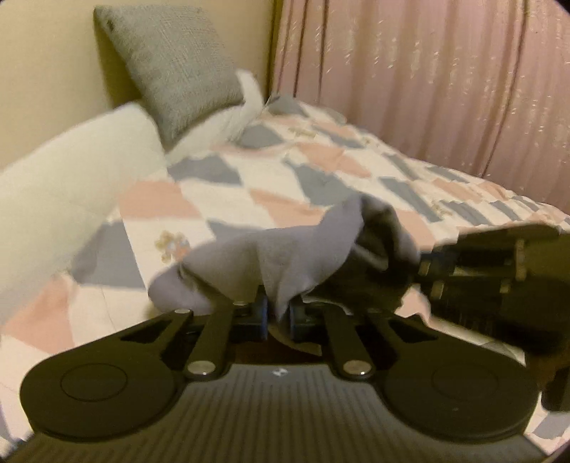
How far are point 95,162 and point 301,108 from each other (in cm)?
64.4

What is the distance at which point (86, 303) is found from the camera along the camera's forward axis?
24.7cm

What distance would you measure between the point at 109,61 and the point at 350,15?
1.295m

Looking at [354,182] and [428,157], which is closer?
[354,182]

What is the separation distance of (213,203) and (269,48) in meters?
1.387

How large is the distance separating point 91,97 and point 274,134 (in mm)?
494

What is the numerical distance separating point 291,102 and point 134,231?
685 millimetres

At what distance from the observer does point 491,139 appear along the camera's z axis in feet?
3.941

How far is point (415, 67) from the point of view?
116.7cm

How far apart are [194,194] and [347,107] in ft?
4.378

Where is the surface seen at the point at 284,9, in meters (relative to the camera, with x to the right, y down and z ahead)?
(0.032, -1.254, 1.147)

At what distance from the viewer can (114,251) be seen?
31.5 cm

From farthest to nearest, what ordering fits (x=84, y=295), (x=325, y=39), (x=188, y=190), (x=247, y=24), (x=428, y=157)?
(x=428, y=157) → (x=325, y=39) → (x=247, y=24) → (x=188, y=190) → (x=84, y=295)

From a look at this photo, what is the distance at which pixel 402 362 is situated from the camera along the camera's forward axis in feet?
0.191

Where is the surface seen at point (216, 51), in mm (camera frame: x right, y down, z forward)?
(-181, -504, 622)

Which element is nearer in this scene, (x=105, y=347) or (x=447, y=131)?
(x=105, y=347)

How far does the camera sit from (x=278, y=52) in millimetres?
1331

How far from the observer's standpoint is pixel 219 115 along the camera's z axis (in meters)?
0.675

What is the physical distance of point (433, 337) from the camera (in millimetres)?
68

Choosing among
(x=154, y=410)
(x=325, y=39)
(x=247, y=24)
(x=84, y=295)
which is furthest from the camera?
(x=325, y=39)

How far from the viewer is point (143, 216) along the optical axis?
37.5 centimetres

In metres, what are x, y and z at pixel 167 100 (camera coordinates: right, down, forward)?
(-0.243, -0.276, 0.495)
